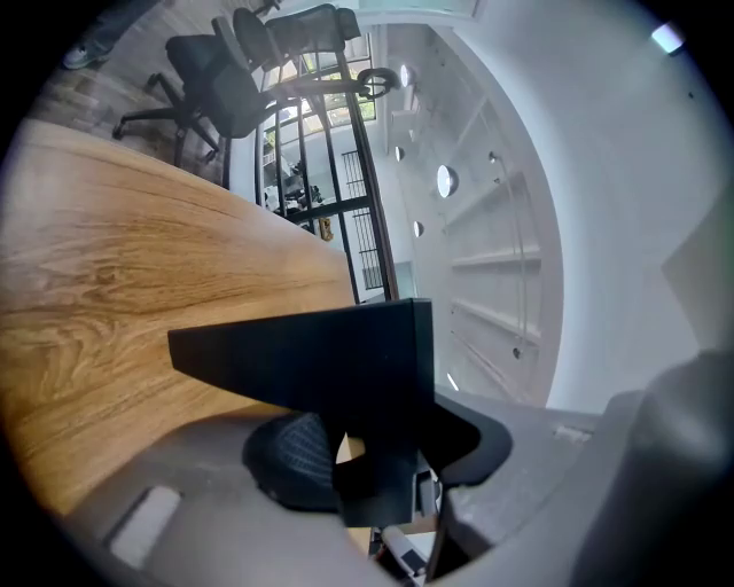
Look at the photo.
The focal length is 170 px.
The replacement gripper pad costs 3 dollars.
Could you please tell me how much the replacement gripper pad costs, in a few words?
3 dollars

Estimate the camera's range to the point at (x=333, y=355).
about 0.2 feet

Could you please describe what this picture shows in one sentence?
A fisheye view from a gripper holding a black object beside a wood-grain tabletop, with a dark office chair, black-framed glass panels and a white ceiling with round lights in the background.

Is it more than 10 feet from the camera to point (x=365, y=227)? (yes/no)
yes

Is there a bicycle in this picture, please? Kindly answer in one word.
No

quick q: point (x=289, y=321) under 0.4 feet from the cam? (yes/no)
yes

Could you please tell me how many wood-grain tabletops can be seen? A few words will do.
One tabletop

